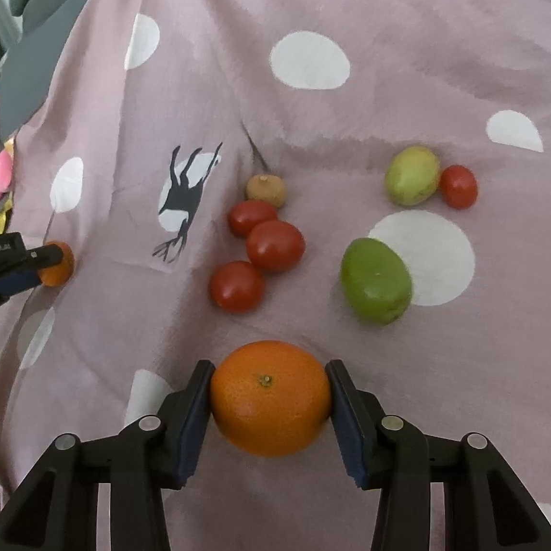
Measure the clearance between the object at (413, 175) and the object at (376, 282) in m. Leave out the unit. 0.049
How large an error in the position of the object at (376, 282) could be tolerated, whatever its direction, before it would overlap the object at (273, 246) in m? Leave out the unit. 0.026
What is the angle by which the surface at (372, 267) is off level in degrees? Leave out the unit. 9
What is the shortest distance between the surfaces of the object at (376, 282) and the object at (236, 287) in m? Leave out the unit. 0.040
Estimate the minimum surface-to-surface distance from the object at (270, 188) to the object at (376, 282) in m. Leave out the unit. 0.069
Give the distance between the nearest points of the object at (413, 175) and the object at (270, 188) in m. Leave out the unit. 0.065
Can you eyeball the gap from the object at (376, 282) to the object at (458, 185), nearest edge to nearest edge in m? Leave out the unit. 0.071
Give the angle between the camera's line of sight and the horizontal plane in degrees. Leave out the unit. 55
